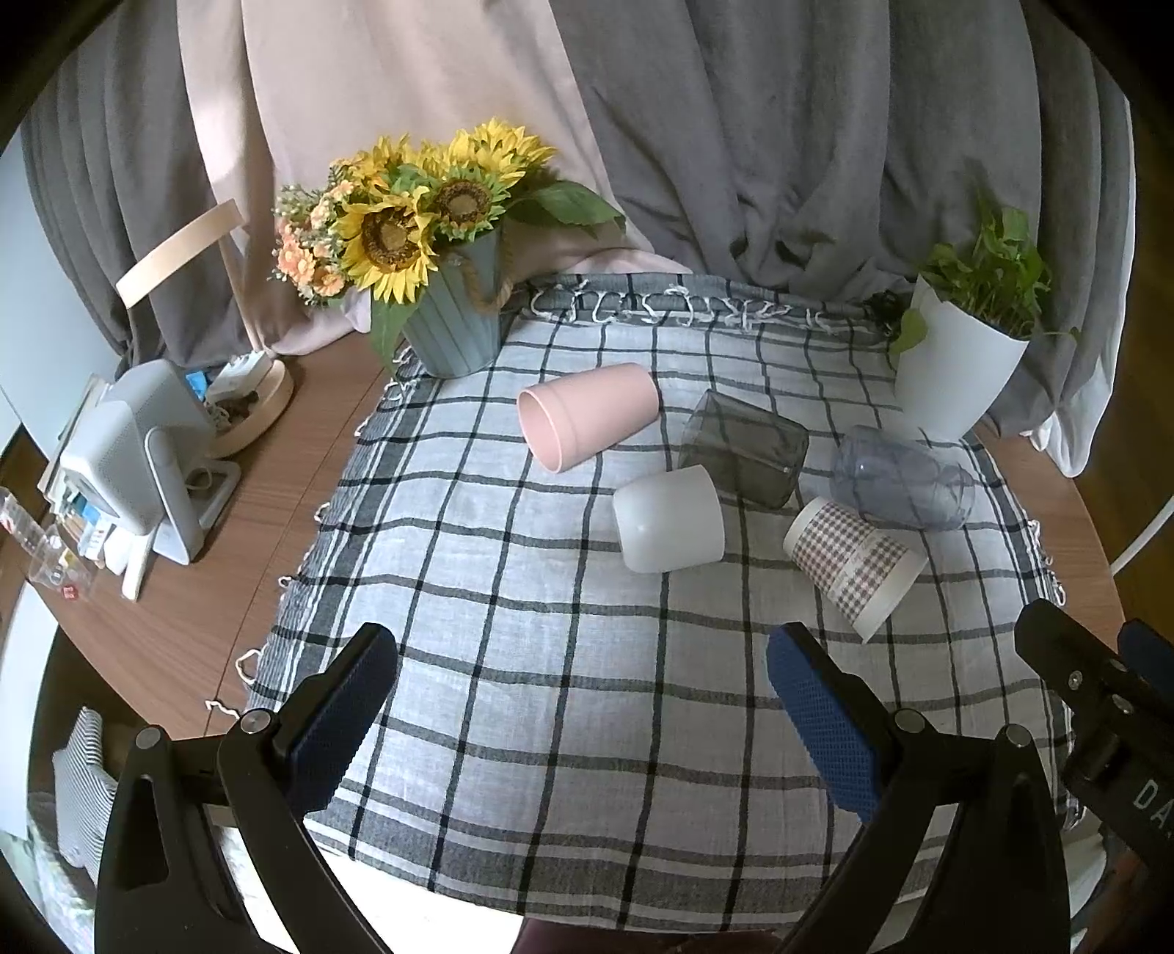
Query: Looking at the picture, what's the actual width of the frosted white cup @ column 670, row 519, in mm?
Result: 67 millimetres
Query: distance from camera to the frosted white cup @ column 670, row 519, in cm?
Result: 27.7 centimetres
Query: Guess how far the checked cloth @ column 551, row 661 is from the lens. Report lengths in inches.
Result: 11.1 inches
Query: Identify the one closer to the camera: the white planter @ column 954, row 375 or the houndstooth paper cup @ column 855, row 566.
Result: The houndstooth paper cup
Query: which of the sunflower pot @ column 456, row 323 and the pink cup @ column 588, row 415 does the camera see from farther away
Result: The sunflower pot
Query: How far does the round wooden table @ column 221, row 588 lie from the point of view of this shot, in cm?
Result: 33.4 centimetres
